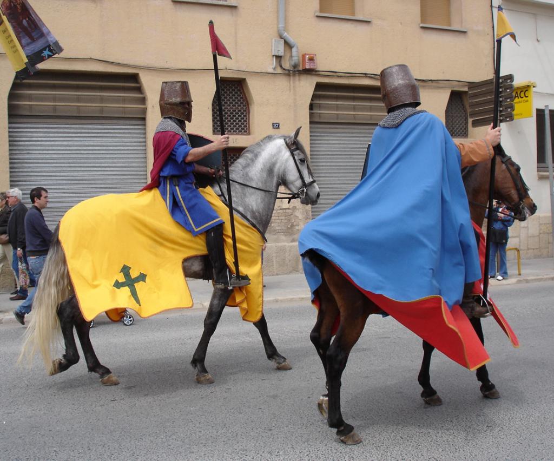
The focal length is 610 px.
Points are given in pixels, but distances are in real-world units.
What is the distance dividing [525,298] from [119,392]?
7602 millimetres

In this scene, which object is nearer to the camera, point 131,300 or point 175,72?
point 131,300

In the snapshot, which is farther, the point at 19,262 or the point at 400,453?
the point at 19,262

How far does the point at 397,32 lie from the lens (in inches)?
610

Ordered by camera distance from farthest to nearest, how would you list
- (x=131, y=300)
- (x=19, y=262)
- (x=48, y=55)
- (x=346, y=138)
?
(x=346, y=138) → (x=19, y=262) → (x=48, y=55) → (x=131, y=300)

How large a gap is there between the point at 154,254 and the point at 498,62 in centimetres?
322

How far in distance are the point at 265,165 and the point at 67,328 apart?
95.6 inches

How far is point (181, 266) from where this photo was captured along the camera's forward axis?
17.9ft

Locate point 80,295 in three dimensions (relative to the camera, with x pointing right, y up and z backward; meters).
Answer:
(-1.64, -0.54, -5.04)

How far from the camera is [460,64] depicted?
16.2 m

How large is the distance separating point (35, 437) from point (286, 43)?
1175 cm

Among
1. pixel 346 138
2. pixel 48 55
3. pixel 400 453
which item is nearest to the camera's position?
pixel 400 453

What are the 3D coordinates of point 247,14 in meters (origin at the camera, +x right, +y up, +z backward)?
(-0.67, 4.94, -13.84)

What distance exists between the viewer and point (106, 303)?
504 cm

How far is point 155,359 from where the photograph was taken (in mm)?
6426

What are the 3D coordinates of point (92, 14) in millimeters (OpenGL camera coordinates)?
(-3829, 4479, -12539)

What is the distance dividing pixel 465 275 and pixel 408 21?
13.1m

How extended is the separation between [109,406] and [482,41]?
15038 millimetres

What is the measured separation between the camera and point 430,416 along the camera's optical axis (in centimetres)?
443

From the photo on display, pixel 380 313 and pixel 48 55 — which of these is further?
pixel 48 55

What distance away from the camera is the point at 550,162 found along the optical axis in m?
14.4

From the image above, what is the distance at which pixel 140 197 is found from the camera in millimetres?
5535

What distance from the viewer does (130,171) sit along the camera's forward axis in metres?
13.2
